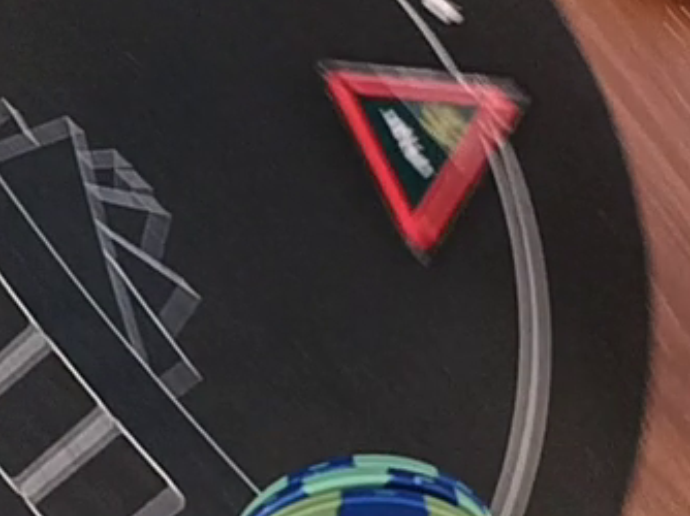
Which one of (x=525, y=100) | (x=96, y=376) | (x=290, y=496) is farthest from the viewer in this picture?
(x=525, y=100)

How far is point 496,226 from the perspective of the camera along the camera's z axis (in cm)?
23.9

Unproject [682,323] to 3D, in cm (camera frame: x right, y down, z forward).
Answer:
(13.0, 2.6, 24.8)

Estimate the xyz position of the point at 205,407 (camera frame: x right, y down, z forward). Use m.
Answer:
(-0.046, 0.049, 0.224)

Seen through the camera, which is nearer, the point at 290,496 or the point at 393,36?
the point at 290,496

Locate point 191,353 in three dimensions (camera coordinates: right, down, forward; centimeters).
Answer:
(-5.0, 3.1, 22.4)

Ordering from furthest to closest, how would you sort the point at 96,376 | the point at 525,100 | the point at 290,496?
1. the point at 525,100
2. the point at 96,376
3. the point at 290,496

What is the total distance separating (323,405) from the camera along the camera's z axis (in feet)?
0.749

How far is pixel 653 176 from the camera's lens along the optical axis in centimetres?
25.0

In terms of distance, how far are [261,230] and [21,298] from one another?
85 millimetres

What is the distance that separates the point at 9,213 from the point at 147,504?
0.354 feet

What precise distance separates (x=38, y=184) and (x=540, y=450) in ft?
0.644

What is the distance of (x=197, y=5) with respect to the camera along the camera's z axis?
229 mm

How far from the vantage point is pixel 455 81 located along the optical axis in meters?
0.239

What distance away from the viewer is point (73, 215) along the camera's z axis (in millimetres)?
221

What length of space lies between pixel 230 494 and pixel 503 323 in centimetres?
10.9

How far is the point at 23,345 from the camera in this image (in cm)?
21.7

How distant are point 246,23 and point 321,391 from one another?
0.417 ft

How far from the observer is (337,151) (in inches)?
9.17

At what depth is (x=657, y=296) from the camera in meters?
0.247

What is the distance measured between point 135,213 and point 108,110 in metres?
0.037

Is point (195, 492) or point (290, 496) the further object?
point (195, 492)
